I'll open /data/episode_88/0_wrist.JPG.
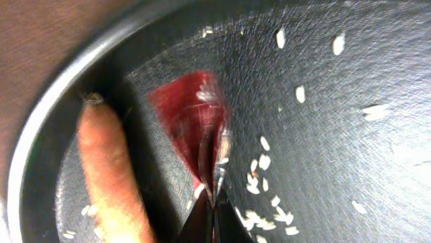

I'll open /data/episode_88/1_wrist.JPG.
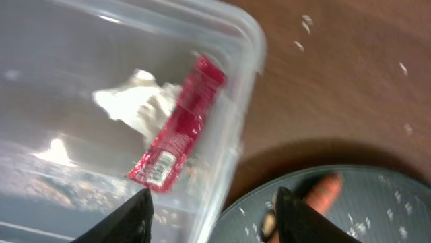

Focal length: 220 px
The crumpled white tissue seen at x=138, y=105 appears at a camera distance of 8.5 inches.
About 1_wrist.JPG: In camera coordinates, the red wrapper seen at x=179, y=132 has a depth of 8.4 inches.
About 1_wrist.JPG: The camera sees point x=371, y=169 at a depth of 9.6 inches.
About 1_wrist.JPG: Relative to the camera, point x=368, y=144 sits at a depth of 9.8 inches.
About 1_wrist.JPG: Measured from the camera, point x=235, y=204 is 9.9 inches away.
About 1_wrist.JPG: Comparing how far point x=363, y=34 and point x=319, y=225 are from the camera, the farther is point x=363, y=34.
